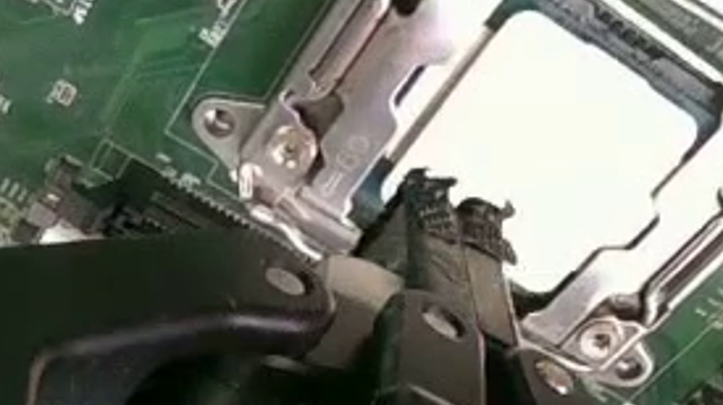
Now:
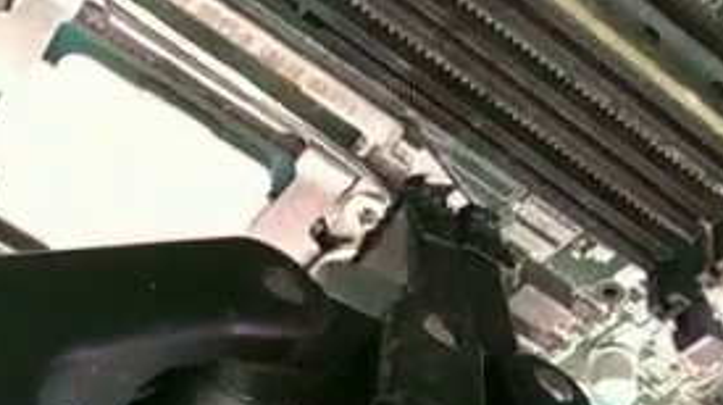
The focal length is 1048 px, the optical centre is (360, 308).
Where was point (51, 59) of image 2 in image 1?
[493, 22]
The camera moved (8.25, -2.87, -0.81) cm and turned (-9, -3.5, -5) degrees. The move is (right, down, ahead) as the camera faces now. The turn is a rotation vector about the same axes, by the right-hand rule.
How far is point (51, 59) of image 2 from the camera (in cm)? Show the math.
Same point in image 1: (493, 22)
Lens distortion: small
With the camera's turn undone = (493, 22) rotated by (9, 3.5, 5) degrees = (602, -152)
Parallax in x = 602 − 51 = 551 px
Pixels from centre = 602 − 360 = 242 px
Depth = (focal length × move right − pixels from centre × move ahead) / parallax = (1048 × 8.25 − 242 × (-0.81)) / 551 = (8646 − (-196.02)) / 551 = 8842.02 / 551 = 16.0 cm
